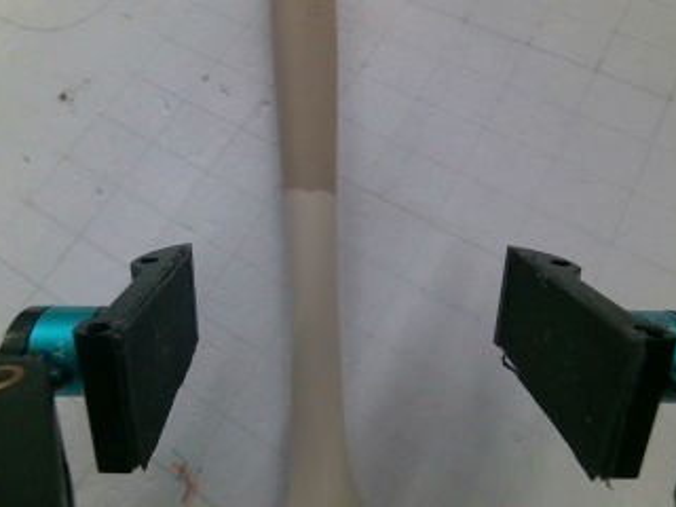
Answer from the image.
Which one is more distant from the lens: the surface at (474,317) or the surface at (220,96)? The surface at (220,96)
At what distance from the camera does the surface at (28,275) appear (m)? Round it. 0.13 metres
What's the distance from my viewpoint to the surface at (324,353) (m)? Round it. 0.13 metres
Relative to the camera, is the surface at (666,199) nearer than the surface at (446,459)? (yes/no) No
